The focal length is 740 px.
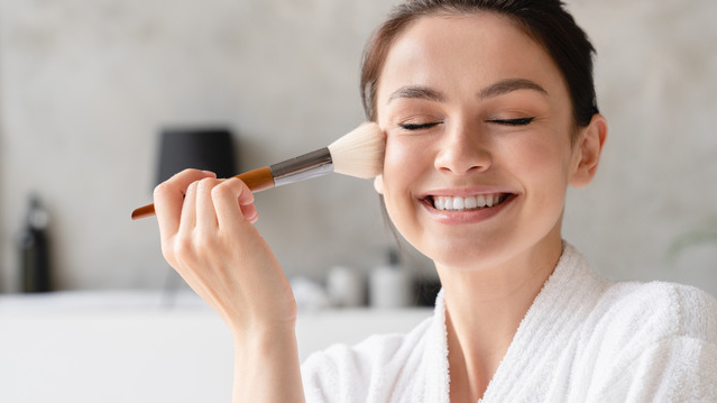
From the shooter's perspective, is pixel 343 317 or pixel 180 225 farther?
pixel 343 317

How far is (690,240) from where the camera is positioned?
2.46m

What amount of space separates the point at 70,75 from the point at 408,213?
7.19ft

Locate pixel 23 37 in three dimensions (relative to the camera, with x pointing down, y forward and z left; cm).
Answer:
(-59, 269, 121)

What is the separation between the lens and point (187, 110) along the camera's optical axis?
2.65m

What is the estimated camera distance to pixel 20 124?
2.69 meters

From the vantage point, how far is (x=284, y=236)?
2602mm

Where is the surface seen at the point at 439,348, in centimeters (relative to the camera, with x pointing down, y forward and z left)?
(18, 91, -10)

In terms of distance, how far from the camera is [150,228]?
2.64 metres

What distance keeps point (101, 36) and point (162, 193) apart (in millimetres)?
2070

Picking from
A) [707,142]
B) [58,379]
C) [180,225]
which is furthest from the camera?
[707,142]

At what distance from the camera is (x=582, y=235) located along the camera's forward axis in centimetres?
251

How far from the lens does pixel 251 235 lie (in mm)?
773

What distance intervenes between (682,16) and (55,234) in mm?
2313

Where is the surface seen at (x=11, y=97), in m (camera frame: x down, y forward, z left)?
(-0.38, 2.70, 1.26)

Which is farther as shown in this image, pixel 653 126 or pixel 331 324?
pixel 653 126

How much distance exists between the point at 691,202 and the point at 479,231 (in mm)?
1941

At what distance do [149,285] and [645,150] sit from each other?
5.86ft

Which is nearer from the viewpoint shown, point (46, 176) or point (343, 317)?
point (343, 317)

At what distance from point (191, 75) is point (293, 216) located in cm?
62

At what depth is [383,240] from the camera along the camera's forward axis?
2545 millimetres

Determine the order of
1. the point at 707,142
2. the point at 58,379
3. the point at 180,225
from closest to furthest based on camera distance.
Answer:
the point at 180,225 → the point at 58,379 → the point at 707,142

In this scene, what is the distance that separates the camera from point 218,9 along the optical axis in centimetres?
264
